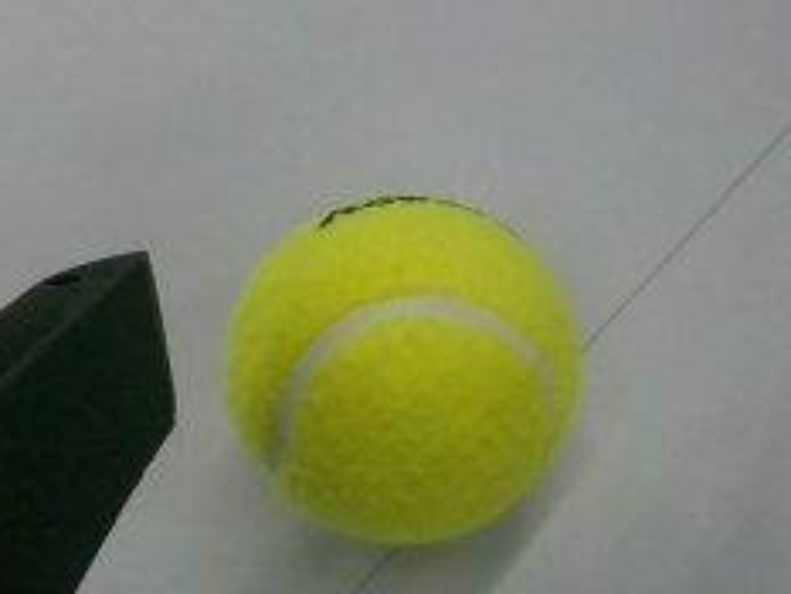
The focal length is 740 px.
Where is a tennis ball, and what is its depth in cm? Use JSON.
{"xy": [405, 364], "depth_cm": 11.2}
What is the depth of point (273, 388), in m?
0.12
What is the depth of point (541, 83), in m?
0.21
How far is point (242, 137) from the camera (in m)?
0.19
